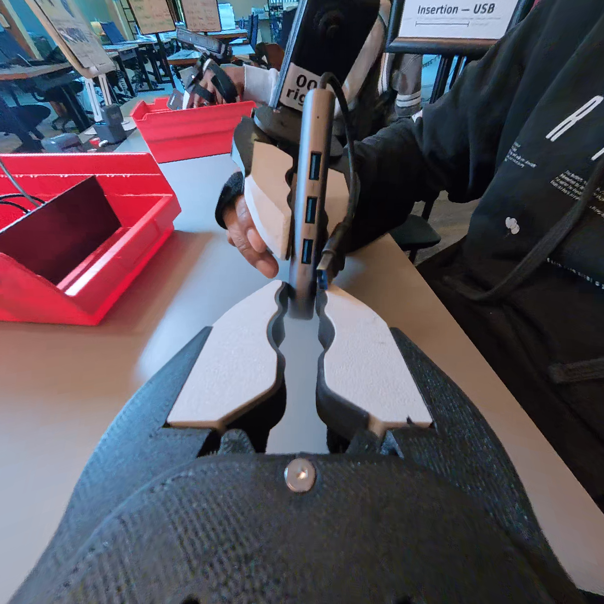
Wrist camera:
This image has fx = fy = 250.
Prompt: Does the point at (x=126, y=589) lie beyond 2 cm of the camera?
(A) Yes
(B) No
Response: A

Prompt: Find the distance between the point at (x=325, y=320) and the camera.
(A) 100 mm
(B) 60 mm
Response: A

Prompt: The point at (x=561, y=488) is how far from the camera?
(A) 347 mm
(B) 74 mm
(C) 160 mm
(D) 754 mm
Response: C

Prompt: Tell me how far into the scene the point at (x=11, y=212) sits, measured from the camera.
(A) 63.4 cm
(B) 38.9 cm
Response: B

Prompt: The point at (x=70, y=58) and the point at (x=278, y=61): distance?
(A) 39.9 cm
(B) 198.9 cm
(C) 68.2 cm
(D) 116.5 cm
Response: C

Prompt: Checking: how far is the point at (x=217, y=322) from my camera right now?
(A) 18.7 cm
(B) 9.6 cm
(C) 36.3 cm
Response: B

